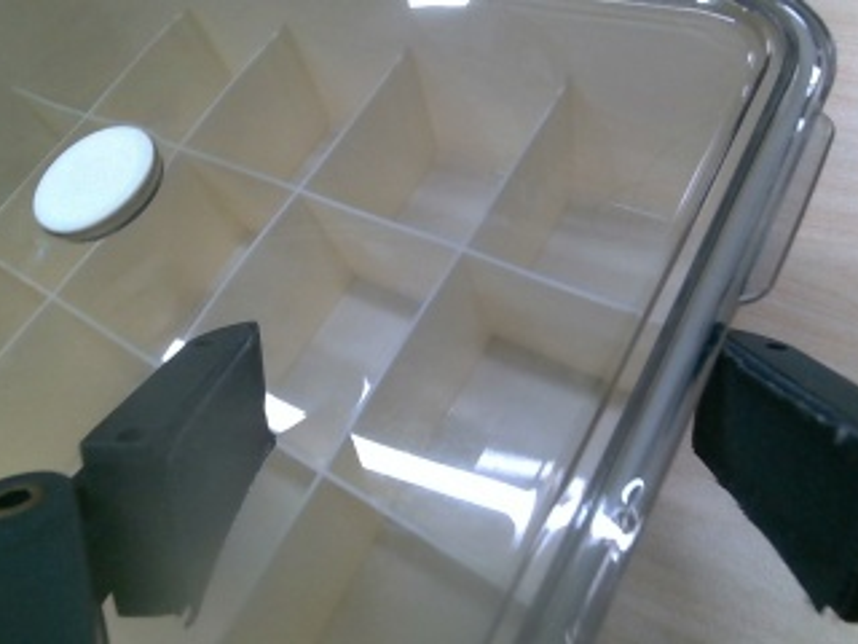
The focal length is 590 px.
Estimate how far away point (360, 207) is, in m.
0.195
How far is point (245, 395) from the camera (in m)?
0.087
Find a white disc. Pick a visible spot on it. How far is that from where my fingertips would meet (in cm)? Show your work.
Where the fingertips would meet: pixel (474, 355), depth ≈ 11.2 cm
White disc: pixel (97, 181), depth ≈ 14.6 cm
Forward = object depth − fingertip depth = 14.6 − 11.2 = 3.4 cm
Right of the fingertips ≈ -9.2 cm
Down from the fingertips ≈ -4.2 cm
Straight-line distance = √(forward² + right² + down²) = √(3.4² + (-9.2)² + (-4.2)²) = 10.7 cm
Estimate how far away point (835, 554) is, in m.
0.069
